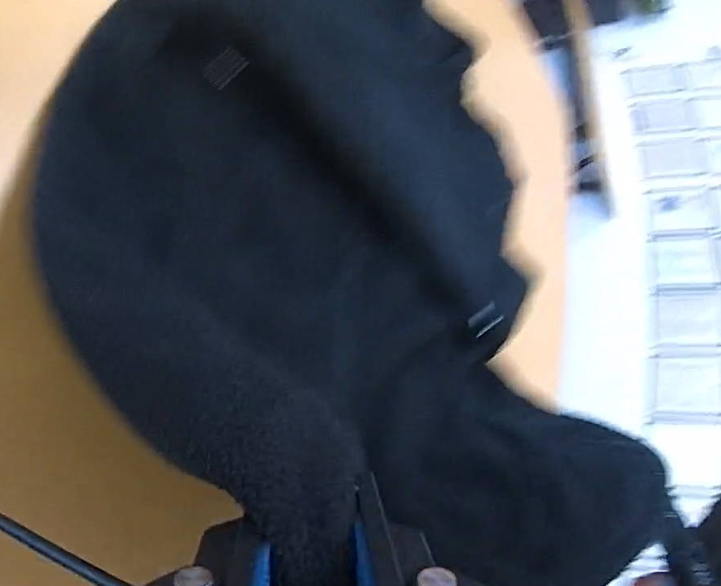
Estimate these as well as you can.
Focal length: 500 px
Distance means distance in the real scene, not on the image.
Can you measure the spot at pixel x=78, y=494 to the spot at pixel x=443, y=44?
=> 55.4 cm
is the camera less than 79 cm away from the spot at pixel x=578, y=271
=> No
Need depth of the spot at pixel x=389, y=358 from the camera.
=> 34.9 cm
